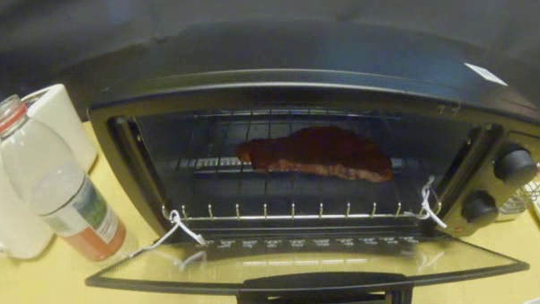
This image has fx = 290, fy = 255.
Euclidean the surface at 219,18–the surface at 181,22: 68 mm.
distance between the surface at 77,291 and the surface at 319,6: 581 mm.
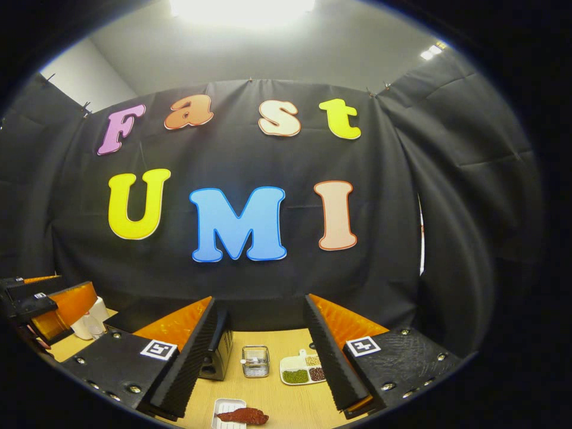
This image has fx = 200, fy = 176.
Euclidean the surface at 345,236–the surface at 187,197: 597 mm.
distance between the surface at 396,260 and the surface at 276,191: 574 mm.
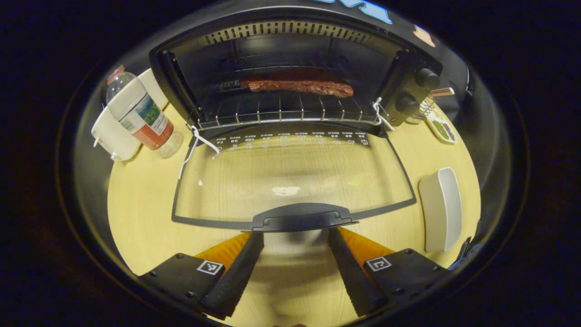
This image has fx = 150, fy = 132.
Euclidean the surface at 222,195–the surface at 298,261: 127 mm.
distance between the surface at 360,188 and the surface at 286,260: 133 mm.
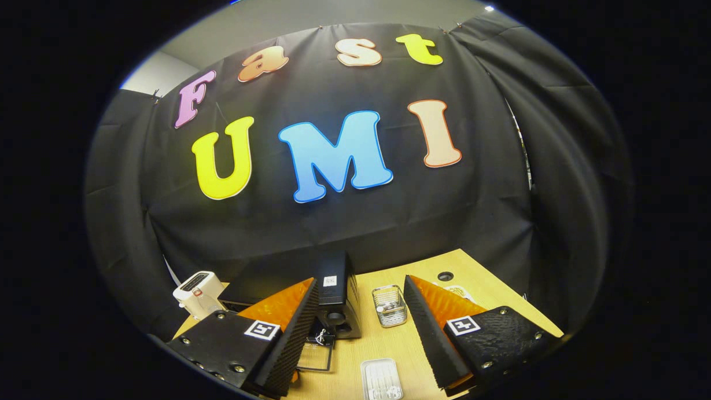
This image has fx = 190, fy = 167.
Euclidean the oven located at 335,292–the surface at 333,64: 790 mm.
distance between the surface at 380,320 and the surface at 353,160: 534 mm.
